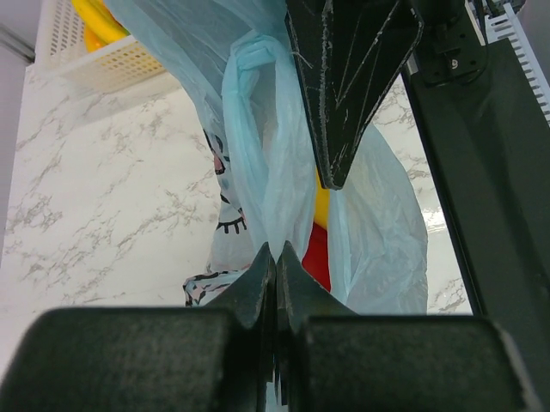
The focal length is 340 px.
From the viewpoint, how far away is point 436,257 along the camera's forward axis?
359 mm

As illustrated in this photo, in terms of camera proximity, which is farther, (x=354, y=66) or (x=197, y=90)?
(x=197, y=90)

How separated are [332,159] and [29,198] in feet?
2.150

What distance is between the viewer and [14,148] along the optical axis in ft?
2.143

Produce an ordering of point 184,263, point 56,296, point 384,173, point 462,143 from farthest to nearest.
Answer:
point 56,296, point 184,263, point 462,143, point 384,173

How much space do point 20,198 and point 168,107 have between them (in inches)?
13.12

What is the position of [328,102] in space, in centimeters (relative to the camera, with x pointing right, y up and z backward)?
(1.9, 4.1, -13.1)

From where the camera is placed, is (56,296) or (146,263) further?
(56,296)

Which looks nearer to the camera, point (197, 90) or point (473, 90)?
point (197, 90)

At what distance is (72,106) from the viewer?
0.625 metres

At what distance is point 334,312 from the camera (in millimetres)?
75

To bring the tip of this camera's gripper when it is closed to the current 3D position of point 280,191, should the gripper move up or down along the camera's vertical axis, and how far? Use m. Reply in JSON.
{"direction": "up", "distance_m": 0.025}

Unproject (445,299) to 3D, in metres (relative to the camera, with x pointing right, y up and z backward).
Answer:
(0.171, -0.096, -0.346)

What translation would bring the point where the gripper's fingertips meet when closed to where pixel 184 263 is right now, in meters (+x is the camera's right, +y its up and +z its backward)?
(-0.129, -0.059, -0.309)

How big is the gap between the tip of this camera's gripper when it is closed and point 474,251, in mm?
284

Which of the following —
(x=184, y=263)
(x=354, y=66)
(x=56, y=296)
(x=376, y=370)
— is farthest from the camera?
(x=56, y=296)

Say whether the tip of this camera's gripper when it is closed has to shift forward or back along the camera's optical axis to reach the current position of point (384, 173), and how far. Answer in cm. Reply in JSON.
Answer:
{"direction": "forward", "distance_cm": 5.3}

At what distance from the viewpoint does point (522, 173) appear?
0.348m

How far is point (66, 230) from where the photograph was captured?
54.8 cm

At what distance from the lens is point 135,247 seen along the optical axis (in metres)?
0.493

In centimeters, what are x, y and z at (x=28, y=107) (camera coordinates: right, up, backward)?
(-50.6, 20.0, -67.1)

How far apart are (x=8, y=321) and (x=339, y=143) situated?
0.647 metres

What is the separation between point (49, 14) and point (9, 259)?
1.378 feet

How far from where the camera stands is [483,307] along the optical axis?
332 mm

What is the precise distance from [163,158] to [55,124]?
10.99 inches

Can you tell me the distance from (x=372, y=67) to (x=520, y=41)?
0.366 meters

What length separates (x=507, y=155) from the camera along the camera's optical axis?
0.358 metres
